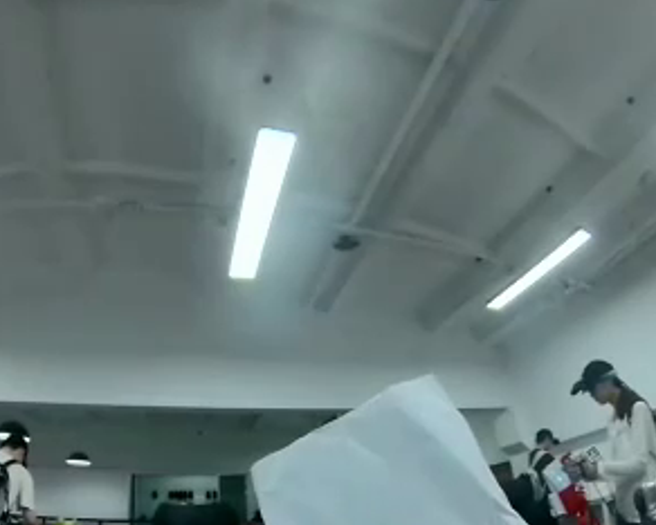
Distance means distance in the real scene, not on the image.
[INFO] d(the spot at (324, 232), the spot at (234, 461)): 3.94 m.
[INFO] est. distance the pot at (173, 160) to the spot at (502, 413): Not in this picture.
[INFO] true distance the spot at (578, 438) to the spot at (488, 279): 2.28 m.
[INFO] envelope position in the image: (401, 487)
